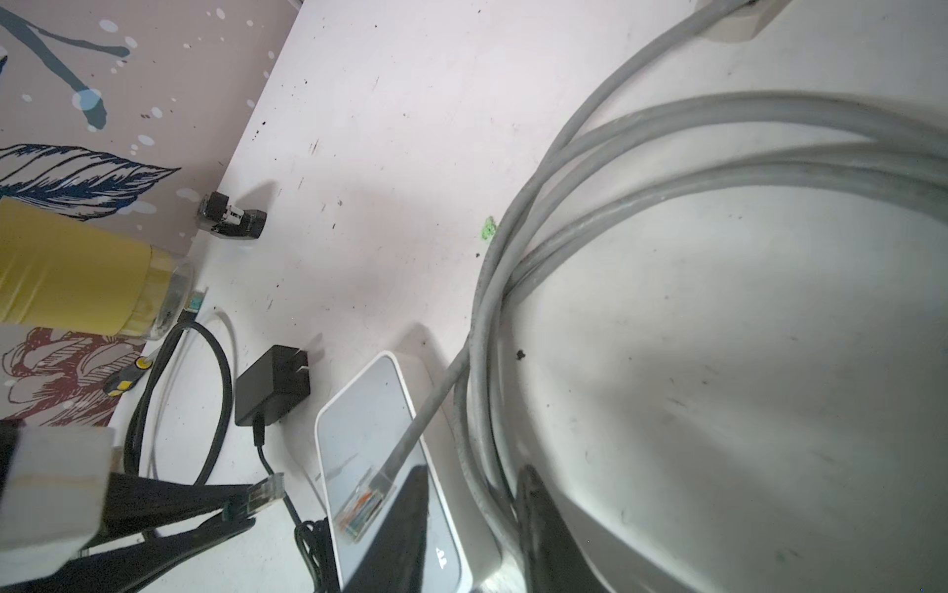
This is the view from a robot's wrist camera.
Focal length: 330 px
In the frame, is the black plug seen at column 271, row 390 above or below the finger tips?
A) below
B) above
B
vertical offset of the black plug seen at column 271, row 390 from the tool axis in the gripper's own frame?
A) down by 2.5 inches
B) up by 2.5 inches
A
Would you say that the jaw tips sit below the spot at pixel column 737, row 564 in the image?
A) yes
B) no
B
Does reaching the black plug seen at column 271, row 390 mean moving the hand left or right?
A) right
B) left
B
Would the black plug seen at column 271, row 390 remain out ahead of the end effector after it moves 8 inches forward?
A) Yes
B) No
B
